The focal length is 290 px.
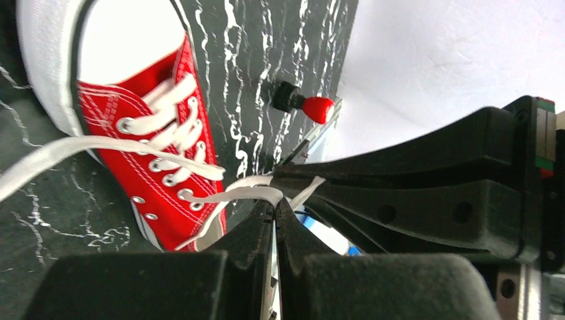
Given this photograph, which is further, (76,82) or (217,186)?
(217,186)

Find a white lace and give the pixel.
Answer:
[233, 195]

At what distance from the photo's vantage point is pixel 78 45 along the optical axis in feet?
0.380

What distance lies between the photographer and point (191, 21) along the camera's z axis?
214mm

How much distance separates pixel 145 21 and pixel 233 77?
161 mm

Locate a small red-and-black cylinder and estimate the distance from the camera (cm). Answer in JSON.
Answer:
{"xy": [303, 105], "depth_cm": 39.2}

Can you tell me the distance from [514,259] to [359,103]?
0.662 metres

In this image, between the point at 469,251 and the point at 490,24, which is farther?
the point at 490,24

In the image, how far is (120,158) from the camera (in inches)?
6.23

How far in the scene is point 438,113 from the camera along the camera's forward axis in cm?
62.5

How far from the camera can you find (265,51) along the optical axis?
325 mm

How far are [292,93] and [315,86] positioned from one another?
0.499 feet

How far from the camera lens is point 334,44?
52.2cm

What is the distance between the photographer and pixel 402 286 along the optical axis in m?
0.031

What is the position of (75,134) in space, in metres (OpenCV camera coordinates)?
(-0.104, -0.015, 0.146)

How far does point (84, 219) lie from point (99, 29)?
142 mm

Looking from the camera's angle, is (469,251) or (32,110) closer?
(469,251)

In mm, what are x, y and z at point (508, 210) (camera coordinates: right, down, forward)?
(72, 15, 88)

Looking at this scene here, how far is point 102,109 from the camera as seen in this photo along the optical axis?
13.6 cm
